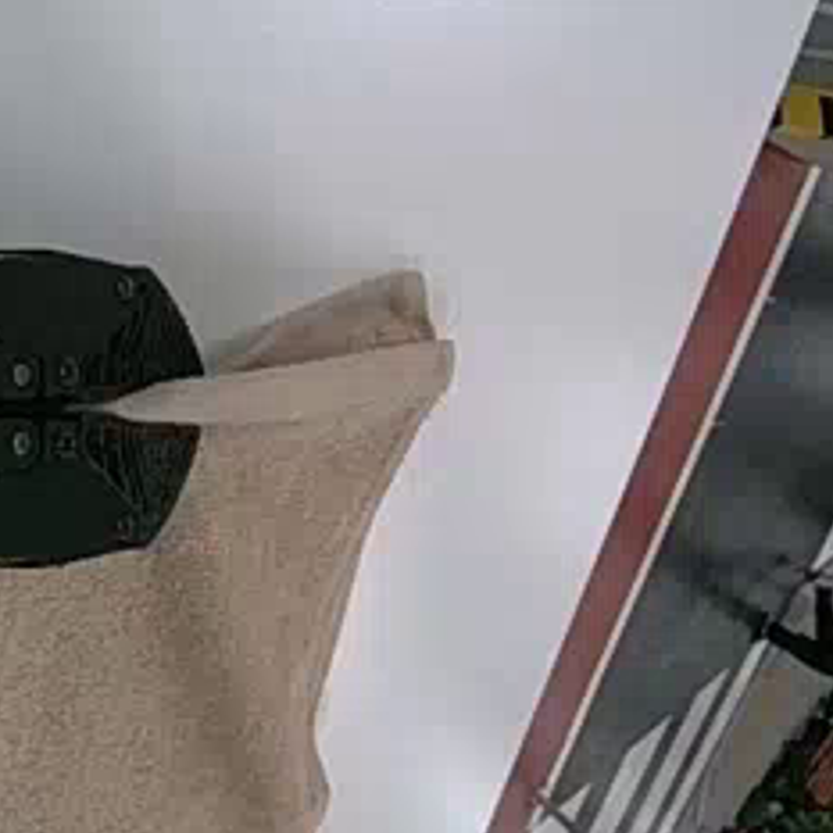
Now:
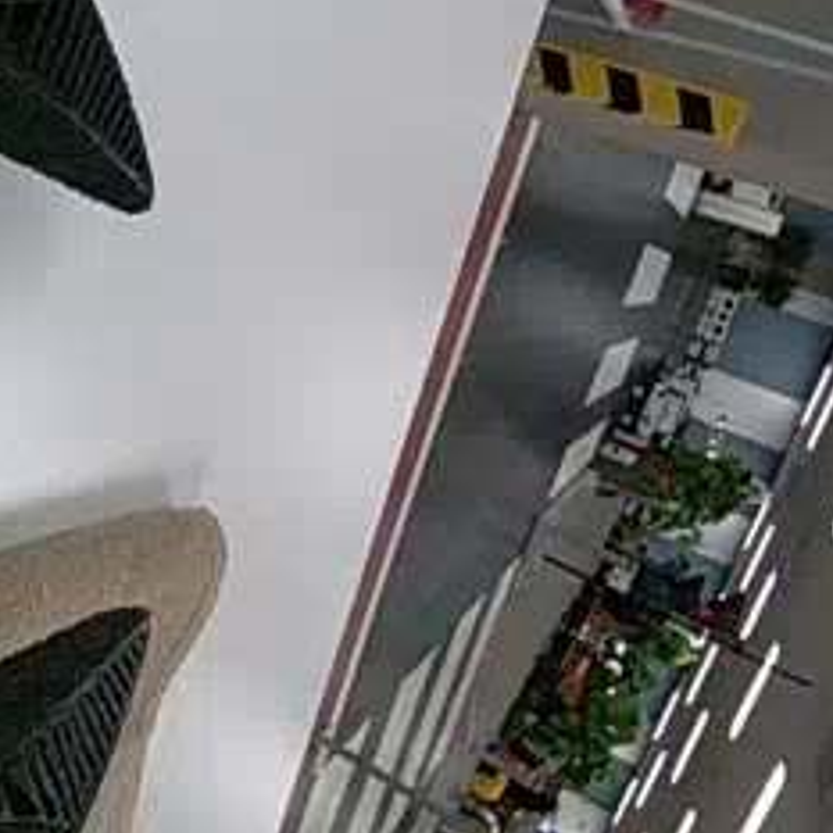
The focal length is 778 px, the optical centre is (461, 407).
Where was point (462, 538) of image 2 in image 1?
[706, 606]
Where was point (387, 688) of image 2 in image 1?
[612, 753]
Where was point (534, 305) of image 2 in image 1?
[804, 361]
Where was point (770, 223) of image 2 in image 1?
out of view
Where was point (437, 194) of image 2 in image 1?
[617, 345]
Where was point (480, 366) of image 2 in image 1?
[737, 427]
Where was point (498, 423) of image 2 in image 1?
[755, 485]
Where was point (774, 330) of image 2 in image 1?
out of view
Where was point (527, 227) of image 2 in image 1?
[798, 282]
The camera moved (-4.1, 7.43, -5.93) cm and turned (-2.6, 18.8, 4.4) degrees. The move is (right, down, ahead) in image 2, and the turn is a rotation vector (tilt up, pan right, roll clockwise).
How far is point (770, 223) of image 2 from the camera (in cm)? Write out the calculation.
Same point in image 1: out of view, so can't triangulate
Depth ≈ 827.1 cm
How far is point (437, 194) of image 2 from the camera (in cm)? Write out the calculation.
Same point in image 1: (617, 345)
Lens distortion: small
Without the rotation = (617, 345) rotated by (2.6, -18.8, -4.4) degrees = (353, 308)
Disparity in y = 308 - 194 = 114 px
Pixels from centre = 308 - 407 = -99 px
Depth = (focal length * move down - pixels from centre * move ahead) / disparity = (778 * 7.43 - (-99) * (-5.93)) / 114 = (5780.54 - 587.07) / 114 = 5193.47 / 114 = 45.6 cm
